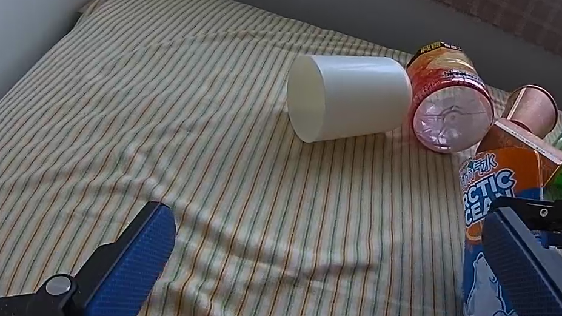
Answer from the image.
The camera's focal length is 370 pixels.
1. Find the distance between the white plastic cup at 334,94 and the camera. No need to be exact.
That's 29 cm.
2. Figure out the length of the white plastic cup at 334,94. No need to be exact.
I'd put the white plastic cup at 334,94 at 11 cm.
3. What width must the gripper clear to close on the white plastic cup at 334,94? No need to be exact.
I'd estimate 7 cm.
